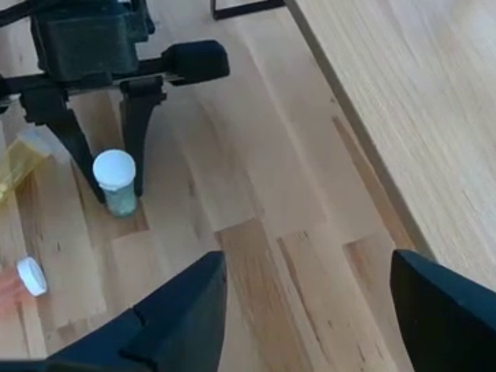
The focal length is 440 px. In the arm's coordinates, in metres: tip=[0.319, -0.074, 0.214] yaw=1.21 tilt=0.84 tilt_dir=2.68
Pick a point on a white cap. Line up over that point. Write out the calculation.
White cap: pixel (115, 163)
Where the gripper would land: (255, 363)
Error right in the image ≈ -0.098 m
Error up in the image ≈ 0.113 m
Image right, in the arm's axes = (cos(yaw), sin(yaw)) = (cos(1.21), sin(1.21)) = (0.353, 0.936)
Image up, in the arm's axes = (-sin(yaw), cos(yaw)) = (-0.936, 0.353)
Move = error right × image right + error up × image up = -0.098 × (0.353, 0.936) + 0.113 × (-0.936, 0.353) = (-0.140, -0.052) m
New position = tip + move = (0.319, -0.074) + (-0.140, -0.052) = (0.179, -0.126) m
Length of the move = √((-0.140)² + (-0.052)²) = 0.149 m
Lined up before moving (within 0.02 m)? 0.149 ≥ 0.02, so no
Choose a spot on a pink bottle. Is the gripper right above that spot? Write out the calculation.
Pink bottle: pixel (17, 285)
Where the gripper would land: (255, 363)
Error right in the image ≈ -0.167 m
Error up in the image ≈ 0.047 m
Image right, in the arm's axes = (cos(yaw), sin(yaw)) = (cos(1.21), sin(1.21)) = (0.353, 0.936)
Image up, in the arm's axes = (-sin(yaw), cos(yaw)) = (-0.936, 0.353)
Move = error right × image right + error up × image up = -0.167 × (0.353, 0.936) + 0.047 × (-0.936, 0.353) = (-0.103, -0.140) m
New position = tip + move = (0.319, -0.074) + (-0.103, -0.140) = (0.216, -0.214) m
Length of the move = √((-0.103)² + (-0.140)²) = 0.174 m
Lined up (within 0.02 m)? 0.174 ≥ 0.02, so no
